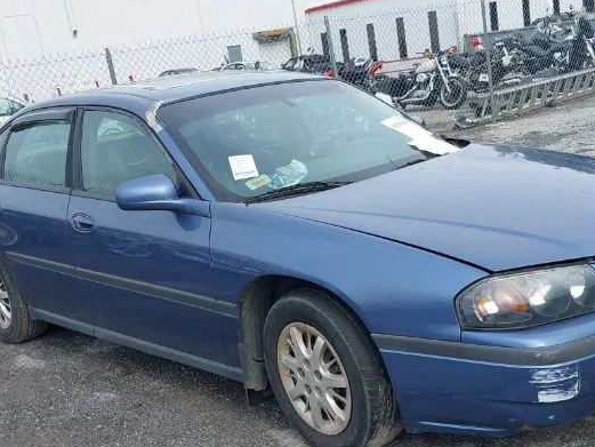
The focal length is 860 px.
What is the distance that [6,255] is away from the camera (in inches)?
206

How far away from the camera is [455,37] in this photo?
27965 millimetres

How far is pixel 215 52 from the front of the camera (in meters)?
32.8

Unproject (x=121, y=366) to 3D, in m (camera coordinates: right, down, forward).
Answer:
(-1.01, 0.82, 4.99)

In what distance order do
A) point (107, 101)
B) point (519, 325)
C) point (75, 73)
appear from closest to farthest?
point (519, 325) → point (107, 101) → point (75, 73)

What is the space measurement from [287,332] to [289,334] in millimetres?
13

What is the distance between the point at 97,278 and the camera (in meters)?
4.42

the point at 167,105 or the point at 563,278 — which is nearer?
the point at 563,278

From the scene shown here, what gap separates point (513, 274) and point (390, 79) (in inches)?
612

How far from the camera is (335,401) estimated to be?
3.44m

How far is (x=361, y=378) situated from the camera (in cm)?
322

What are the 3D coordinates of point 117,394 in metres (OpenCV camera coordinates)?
(-0.95, 0.91, 4.57)

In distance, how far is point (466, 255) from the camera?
3004 millimetres

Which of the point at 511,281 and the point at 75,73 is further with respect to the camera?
the point at 75,73

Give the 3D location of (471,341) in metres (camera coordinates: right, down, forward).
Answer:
(0.59, 0.40, 2.92)

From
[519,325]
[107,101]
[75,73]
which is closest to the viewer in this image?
[519,325]

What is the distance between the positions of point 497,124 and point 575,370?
36.6 ft

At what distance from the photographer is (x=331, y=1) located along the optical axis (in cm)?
3923

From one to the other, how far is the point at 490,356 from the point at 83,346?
128 inches

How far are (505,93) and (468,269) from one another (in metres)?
11.6

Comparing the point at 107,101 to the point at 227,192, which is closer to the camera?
the point at 227,192

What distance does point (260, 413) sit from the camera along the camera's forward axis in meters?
4.09

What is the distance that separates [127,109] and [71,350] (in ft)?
5.87
